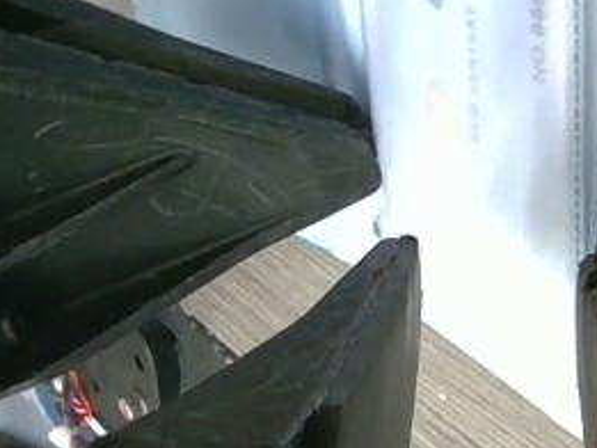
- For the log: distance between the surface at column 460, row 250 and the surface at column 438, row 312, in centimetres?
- roughly 2.1 cm
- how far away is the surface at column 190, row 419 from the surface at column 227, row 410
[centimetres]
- roughly 0.3 cm
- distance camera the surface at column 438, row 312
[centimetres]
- roughly 19.6 cm
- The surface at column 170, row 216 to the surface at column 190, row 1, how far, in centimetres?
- roughly 6.6 cm
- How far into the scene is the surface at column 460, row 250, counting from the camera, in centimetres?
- roughly 18.0 cm
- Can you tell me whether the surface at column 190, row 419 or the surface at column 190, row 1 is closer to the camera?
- the surface at column 190, row 419
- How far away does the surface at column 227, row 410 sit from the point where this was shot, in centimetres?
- roughly 8.9 cm
